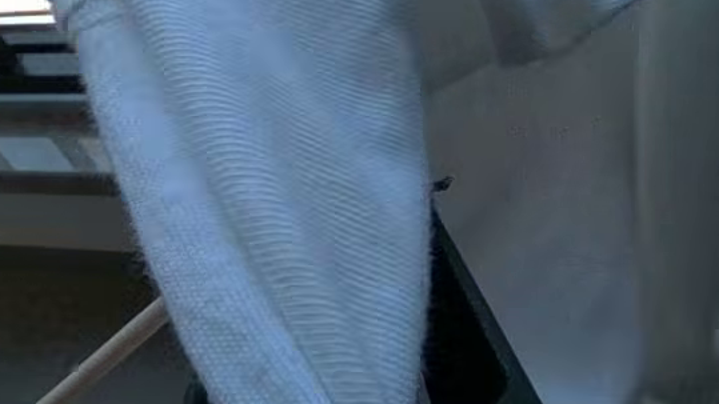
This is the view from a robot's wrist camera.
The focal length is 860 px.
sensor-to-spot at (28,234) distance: 40.4 inches
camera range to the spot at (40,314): 41.6 inches
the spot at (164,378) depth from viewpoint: 39.4 inches
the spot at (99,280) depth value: 41.7 inches
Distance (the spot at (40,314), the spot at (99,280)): 3.4 inches
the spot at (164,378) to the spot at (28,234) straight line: 9.6 inches
